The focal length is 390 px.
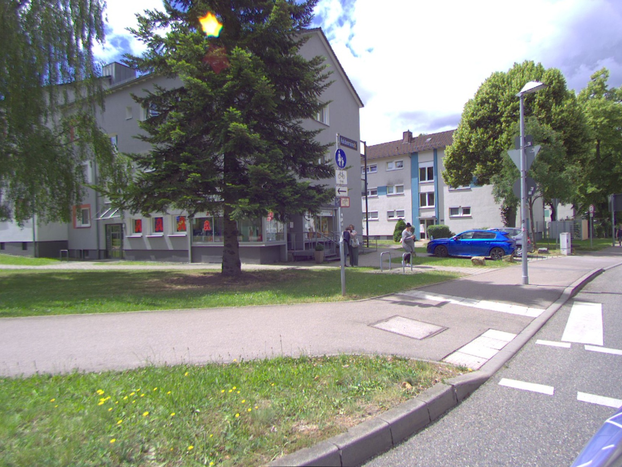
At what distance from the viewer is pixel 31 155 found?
1247 centimetres

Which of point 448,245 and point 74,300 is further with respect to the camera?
point 448,245

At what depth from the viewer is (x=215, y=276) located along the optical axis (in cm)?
1218

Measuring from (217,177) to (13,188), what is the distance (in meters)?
6.94

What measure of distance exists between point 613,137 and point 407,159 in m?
19.5

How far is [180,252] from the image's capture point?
65.7 ft

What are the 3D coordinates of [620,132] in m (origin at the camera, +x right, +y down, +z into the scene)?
(33.57, -10.58, 42.00)

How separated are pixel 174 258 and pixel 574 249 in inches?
889

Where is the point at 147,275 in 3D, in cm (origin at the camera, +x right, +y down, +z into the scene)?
(-584, 144, 1379)

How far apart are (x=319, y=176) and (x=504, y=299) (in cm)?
676

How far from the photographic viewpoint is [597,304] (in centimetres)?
799

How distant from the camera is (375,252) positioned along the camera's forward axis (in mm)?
21939

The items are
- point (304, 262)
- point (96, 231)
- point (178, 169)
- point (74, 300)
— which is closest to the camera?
point (74, 300)

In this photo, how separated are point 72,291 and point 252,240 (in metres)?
8.51

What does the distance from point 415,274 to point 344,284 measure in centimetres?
291

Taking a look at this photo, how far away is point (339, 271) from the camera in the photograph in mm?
13478

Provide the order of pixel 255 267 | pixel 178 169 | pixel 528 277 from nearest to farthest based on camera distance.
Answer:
pixel 178 169
pixel 528 277
pixel 255 267

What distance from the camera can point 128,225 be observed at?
2244 centimetres

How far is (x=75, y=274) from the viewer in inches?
578

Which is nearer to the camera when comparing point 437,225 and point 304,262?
point 304,262

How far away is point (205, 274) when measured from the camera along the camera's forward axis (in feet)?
43.9

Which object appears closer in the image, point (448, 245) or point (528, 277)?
point (528, 277)

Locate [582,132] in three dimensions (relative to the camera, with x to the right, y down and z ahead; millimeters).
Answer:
(19490, -6940, 27722)
